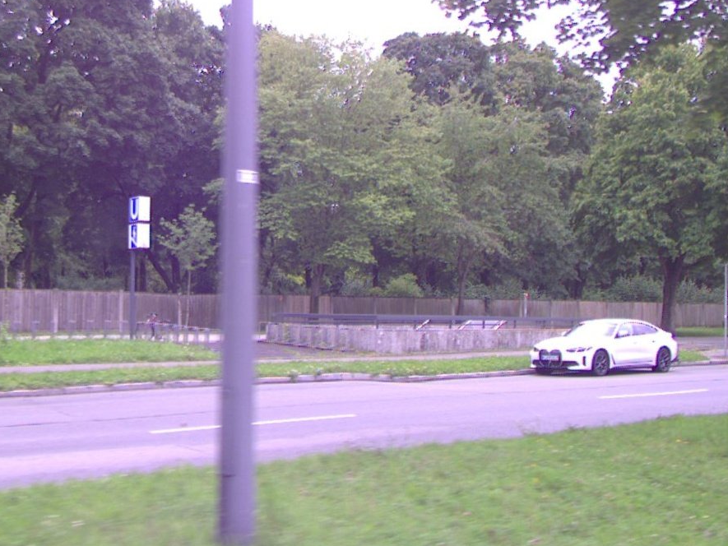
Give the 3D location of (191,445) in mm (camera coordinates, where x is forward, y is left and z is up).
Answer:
(8318, 1814, -1745)

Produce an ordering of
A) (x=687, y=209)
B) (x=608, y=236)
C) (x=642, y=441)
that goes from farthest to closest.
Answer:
(x=687, y=209), (x=608, y=236), (x=642, y=441)

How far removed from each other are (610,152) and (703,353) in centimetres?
1354

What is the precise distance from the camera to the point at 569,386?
1625 cm

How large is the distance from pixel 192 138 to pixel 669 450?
33.9 metres

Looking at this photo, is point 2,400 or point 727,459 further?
point 2,400

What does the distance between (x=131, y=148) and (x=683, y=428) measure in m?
30.3

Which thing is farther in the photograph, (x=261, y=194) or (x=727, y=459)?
(x=261, y=194)

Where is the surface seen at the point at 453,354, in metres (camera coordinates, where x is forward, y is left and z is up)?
(23.38, -2.38, -2.18)

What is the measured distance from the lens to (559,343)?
74.6ft

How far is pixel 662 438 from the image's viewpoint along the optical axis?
8398mm

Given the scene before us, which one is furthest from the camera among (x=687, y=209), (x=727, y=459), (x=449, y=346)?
(x=687, y=209)

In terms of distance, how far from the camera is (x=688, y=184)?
41882 millimetres

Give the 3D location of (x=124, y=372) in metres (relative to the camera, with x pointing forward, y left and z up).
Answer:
(16.04, 4.90, -1.96)

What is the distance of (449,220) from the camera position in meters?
36.1

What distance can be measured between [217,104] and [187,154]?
3662cm

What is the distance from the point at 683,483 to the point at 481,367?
650 inches

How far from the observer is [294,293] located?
1651 inches

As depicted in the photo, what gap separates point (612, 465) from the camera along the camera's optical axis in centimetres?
695

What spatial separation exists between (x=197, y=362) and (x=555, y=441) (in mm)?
11234

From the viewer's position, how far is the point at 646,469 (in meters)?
6.91

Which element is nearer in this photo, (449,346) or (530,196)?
(449,346)

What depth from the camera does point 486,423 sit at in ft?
34.6
